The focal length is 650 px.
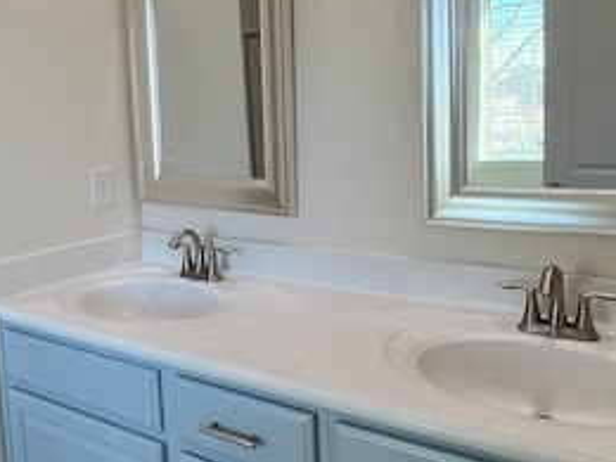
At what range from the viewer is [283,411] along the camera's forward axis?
120cm

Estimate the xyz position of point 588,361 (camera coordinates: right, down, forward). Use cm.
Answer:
(54, 24, 128)

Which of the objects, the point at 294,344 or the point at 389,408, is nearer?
the point at 389,408

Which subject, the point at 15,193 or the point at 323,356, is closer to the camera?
the point at 323,356

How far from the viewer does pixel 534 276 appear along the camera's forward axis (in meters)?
1.45

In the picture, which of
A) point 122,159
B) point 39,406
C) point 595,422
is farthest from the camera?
point 122,159

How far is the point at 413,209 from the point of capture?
5.23ft

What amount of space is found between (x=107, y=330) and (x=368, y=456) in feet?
2.21

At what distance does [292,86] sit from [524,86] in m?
0.60

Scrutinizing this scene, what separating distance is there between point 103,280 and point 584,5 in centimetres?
144

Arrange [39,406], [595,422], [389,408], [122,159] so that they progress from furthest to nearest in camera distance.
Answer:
[122,159] → [39,406] → [595,422] → [389,408]

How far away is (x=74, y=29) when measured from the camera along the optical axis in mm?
1828

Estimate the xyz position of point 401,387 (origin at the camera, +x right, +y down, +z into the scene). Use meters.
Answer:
(0.16, 0.26, 1.15)

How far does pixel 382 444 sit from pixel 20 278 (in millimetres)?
1146

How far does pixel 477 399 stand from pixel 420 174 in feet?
1.72

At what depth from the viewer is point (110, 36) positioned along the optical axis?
193 cm

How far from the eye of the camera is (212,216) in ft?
6.43

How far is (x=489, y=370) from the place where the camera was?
136 cm

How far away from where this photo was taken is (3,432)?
178 centimetres

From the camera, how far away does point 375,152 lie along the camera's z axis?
5.31ft

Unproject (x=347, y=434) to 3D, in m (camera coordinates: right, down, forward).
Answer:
(0.06, 0.34, 1.13)

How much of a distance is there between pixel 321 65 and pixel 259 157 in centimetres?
32

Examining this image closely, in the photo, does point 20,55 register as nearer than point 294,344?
No
